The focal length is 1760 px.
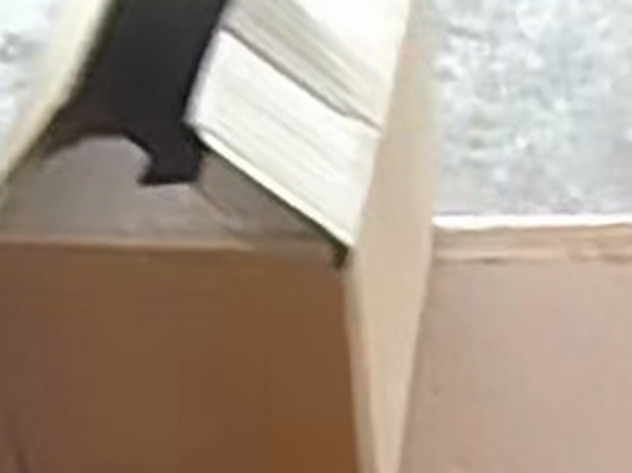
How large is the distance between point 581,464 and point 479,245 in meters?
0.142

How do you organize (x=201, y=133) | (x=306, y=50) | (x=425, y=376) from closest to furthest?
(x=201, y=133)
(x=306, y=50)
(x=425, y=376)

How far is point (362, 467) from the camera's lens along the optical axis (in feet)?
2.069

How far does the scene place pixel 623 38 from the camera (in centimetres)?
239.4

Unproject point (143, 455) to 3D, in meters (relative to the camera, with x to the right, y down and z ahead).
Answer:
(-0.064, 0.081, 0.651)

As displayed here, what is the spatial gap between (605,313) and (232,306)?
0.221 m

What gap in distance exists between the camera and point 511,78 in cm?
230.1

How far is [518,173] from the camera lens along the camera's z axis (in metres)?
2.134

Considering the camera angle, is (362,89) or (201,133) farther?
(362,89)

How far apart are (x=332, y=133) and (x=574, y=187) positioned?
155.4 cm

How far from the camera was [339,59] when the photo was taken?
62.5 centimetres

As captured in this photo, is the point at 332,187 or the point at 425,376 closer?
the point at 332,187

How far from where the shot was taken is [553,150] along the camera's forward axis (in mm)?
2172

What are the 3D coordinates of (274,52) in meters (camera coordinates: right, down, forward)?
(-0.014, -0.063, 0.604)

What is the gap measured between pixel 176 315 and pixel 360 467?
0.087 metres

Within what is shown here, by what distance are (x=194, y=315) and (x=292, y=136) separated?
75 mm

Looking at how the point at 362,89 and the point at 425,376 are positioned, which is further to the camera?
the point at 425,376

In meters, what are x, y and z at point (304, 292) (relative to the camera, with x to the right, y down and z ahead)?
(-0.004, 0.019, 0.583)

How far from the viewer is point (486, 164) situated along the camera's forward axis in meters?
2.138

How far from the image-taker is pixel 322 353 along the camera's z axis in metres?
0.594

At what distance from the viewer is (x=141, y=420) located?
64.2 centimetres

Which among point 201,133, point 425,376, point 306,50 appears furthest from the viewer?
point 425,376

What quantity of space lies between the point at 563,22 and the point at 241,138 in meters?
1.912
